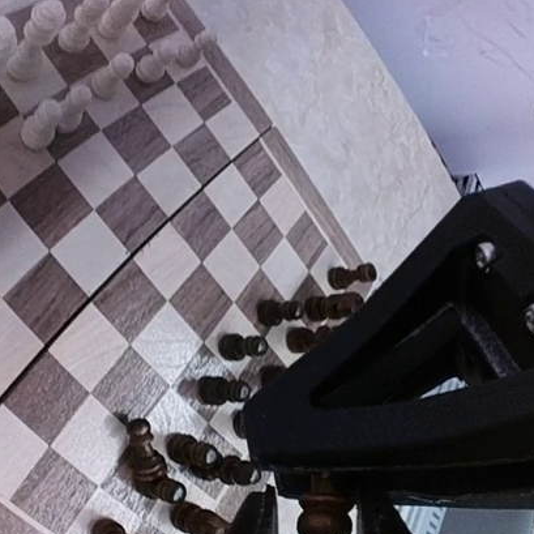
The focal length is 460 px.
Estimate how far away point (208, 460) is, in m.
0.20
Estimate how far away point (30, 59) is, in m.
0.17
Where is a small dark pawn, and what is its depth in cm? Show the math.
Location: (218, 391)
Edges: (197, 390), (250, 390)
Span in the image = 250 - 197 = 53 px
Physical span ≈ 2.7 cm
Distance = focal length × physical span / span in the image = 460 × 2.7 / 53 = 23.4 cm
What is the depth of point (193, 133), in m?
0.25
